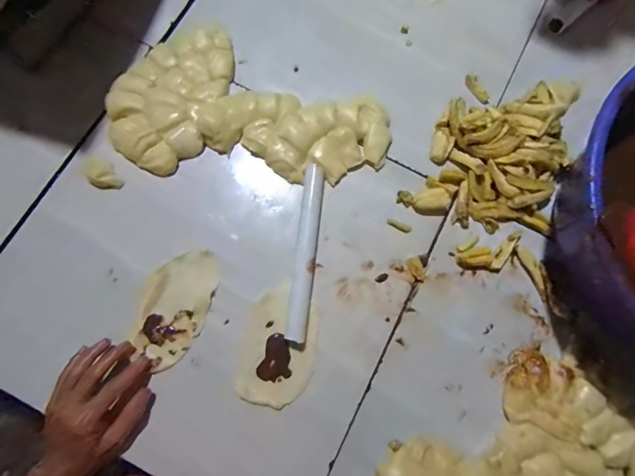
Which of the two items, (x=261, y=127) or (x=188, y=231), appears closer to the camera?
(x=261, y=127)

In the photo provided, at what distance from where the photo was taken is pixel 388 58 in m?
0.66

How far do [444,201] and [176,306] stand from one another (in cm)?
38.0

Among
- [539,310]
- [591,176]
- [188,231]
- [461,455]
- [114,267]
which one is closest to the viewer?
[591,176]

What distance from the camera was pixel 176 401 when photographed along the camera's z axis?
432 mm

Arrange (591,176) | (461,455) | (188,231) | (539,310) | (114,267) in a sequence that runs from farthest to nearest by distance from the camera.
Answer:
(188,231) > (114,267) > (539,310) > (461,455) > (591,176)

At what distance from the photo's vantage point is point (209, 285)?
470mm

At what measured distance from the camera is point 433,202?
492 millimetres

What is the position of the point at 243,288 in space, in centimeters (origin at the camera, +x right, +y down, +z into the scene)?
(-9.6, 6.6, 47.1)

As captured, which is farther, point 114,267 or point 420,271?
point 114,267

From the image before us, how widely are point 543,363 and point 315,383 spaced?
0.29 meters

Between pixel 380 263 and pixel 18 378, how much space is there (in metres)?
0.56

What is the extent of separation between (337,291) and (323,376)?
10.9 centimetres

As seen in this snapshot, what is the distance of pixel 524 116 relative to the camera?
1.703ft

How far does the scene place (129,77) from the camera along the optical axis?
50.2 cm

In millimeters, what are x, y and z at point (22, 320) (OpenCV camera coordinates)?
(-422, 118, 516)

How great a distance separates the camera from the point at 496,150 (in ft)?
1.65

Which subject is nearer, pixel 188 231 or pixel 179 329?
pixel 179 329

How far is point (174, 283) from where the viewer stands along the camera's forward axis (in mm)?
470

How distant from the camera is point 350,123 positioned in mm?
511

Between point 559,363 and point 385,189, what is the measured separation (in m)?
0.31

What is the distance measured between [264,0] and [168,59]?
0.18m

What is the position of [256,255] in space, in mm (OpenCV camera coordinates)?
(-82, 24, 480)
